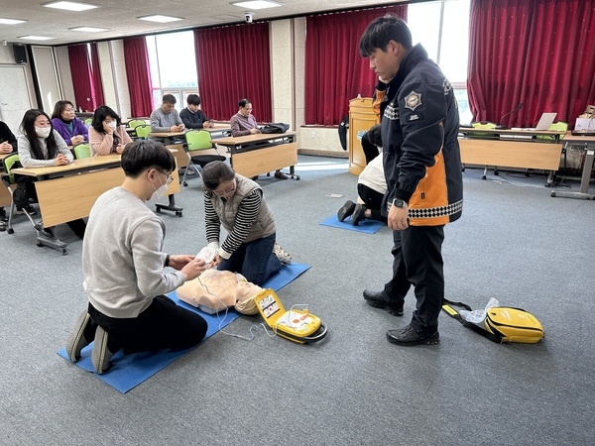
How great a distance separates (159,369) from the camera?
6.08ft

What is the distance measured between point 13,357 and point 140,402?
2.66 feet

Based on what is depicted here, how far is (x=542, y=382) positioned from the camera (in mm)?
1740

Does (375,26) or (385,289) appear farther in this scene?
(385,289)

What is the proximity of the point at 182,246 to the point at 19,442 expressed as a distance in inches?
79.7

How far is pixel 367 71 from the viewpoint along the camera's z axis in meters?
6.69

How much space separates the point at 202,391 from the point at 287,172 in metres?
4.88

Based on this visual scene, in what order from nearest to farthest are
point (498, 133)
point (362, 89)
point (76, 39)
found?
point (498, 133), point (362, 89), point (76, 39)

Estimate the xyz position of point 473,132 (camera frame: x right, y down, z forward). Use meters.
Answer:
(2.43, -1.25, 5.45)

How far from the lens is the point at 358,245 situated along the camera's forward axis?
3.33m

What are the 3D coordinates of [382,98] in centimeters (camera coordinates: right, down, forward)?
(39, -57, 182)

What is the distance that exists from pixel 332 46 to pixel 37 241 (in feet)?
18.3

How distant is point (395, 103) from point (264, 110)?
6.58 meters

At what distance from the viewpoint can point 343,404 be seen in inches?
64.5

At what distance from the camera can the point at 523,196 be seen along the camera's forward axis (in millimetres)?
4688

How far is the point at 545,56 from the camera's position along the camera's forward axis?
17.5 ft

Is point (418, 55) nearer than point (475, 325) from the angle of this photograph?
Yes

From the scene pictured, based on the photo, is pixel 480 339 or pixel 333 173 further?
pixel 333 173

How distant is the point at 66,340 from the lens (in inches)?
81.9

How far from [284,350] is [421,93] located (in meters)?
1.35

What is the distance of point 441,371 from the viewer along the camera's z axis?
182 cm

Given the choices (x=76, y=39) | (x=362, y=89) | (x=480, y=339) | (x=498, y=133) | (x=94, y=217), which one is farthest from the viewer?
(x=76, y=39)

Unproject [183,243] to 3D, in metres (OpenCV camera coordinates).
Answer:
(-1.00, 0.18, 3.47)
